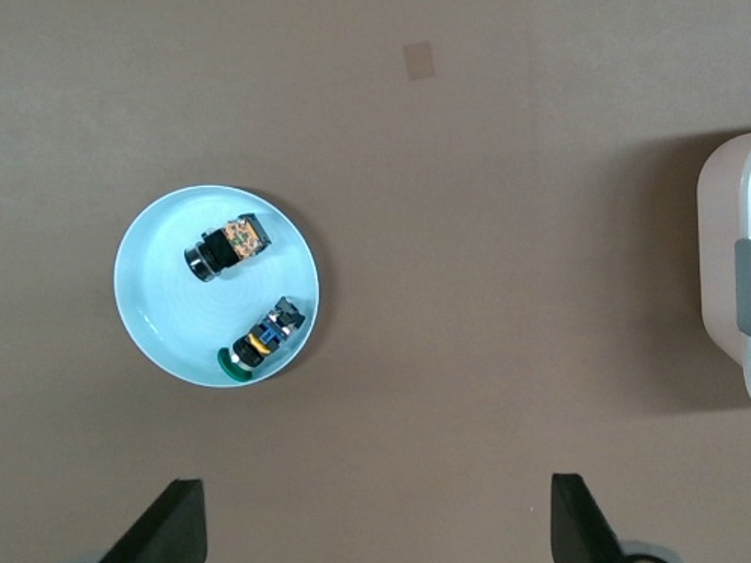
I need to move sideways to line up with the blue plate at (180, 319), and the move is 21.5 centimetres to the left.
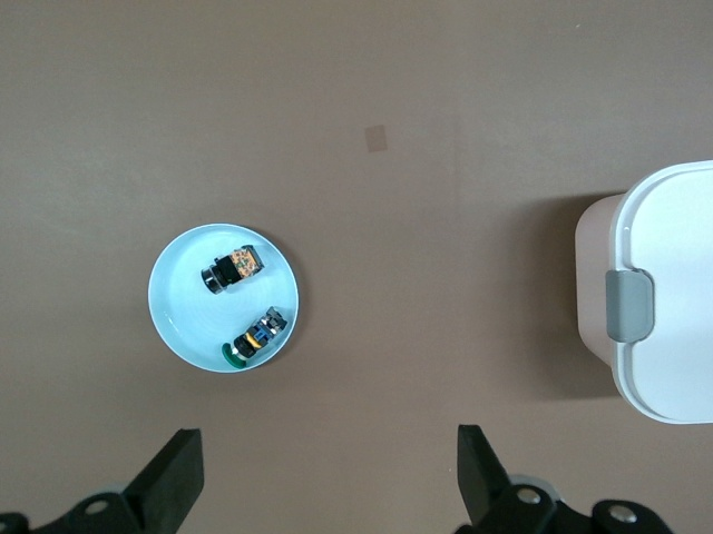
I need to move sideways to line up with the blue plate at (196, 319), and the move is 20.0 centimetres to the left.
